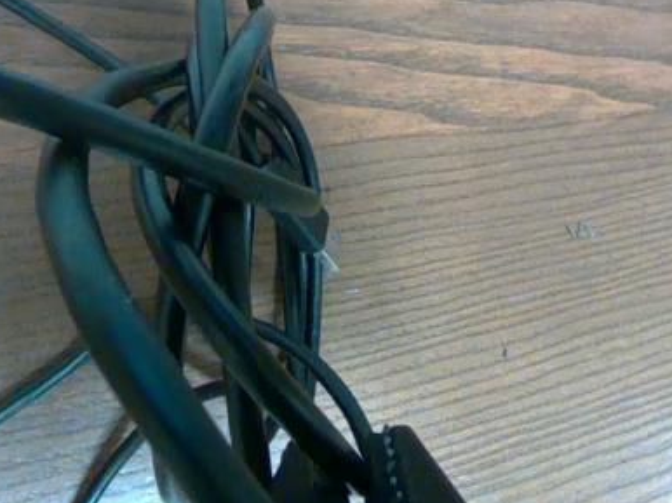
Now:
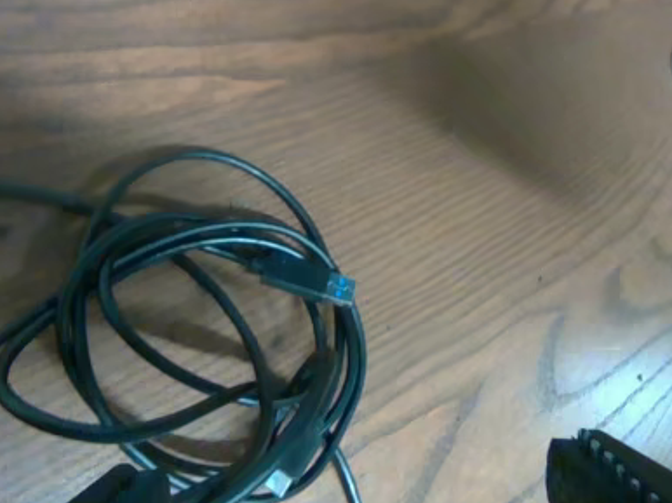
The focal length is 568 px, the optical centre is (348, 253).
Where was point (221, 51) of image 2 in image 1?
[595, 63]
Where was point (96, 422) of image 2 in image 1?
moved
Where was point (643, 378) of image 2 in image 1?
out of view
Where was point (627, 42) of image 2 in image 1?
out of view
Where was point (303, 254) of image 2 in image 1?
moved
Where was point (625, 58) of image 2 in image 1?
out of view
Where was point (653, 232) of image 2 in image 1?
out of view
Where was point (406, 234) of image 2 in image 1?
out of view
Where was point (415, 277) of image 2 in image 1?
out of view
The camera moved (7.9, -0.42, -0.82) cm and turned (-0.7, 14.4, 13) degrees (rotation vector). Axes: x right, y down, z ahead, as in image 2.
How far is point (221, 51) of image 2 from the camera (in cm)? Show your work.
Match in image 1: (595, 63)
Lens distortion: small
Corrected for the turn = (595, 63) rotated by (0.7, -14.4, -13) degrees = (395, 35)
Shift in x = 395 - 221 = 174 px
Pixels from centre = 395 - 348 = 47 px
Depth = (focal length * move right - pixels from centre * move ahead) / shift = (568 * 7.9 - 47 * (-0.82)) / 174 = (4487.2 - (-38.54)) / 174 = 4525.74 / 174 = 26.0 cm
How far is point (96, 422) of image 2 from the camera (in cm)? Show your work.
Match in image 1: it moved, so can't triangulate
Depth by eye ≈ 20.2 cm
